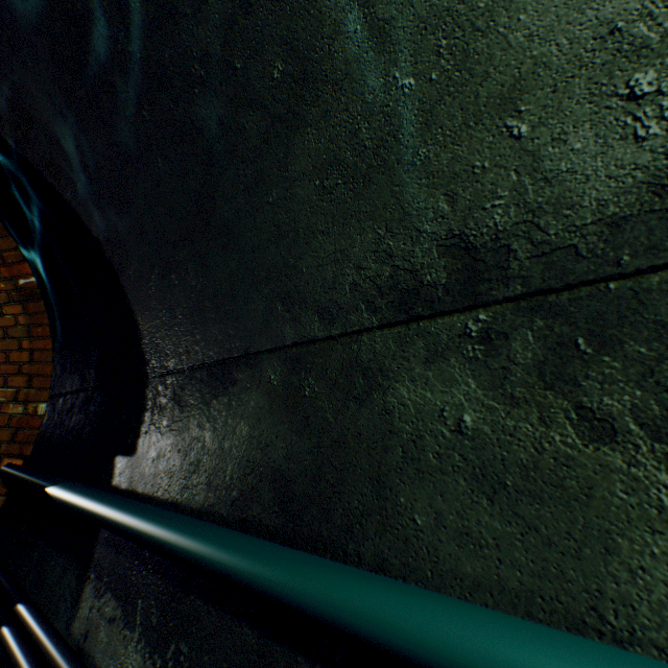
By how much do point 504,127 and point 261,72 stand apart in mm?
888

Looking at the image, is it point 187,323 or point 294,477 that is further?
point 187,323

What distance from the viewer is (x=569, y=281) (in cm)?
66

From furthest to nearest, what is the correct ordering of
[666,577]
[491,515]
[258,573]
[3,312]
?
[3,312] > [258,573] > [491,515] > [666,577]

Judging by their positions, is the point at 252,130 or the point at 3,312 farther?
the point at 3,312

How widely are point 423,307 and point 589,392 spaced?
381mm

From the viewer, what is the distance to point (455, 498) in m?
0.68

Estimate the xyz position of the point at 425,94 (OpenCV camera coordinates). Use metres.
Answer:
(0.24, -0.63, 0.87)

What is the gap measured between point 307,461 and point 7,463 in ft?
10.4

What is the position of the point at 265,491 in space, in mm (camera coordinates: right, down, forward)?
(-208, 478, 1017)

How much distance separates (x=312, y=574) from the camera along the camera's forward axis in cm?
70

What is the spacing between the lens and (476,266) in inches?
30.8

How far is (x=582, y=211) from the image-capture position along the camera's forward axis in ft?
2.18

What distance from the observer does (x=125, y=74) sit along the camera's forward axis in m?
1.54

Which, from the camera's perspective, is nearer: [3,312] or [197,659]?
[197,659]

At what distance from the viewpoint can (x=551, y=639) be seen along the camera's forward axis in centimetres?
46

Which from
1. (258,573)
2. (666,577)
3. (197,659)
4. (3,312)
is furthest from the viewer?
(3,312)

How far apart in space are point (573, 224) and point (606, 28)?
1.25 ft

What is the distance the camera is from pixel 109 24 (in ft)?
4.77

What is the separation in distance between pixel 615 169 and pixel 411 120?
0.49 metres

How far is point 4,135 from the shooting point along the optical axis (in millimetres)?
2215

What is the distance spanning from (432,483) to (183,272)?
1459 millimetres

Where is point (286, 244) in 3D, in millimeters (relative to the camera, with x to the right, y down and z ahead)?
(-170, -319, 1195)
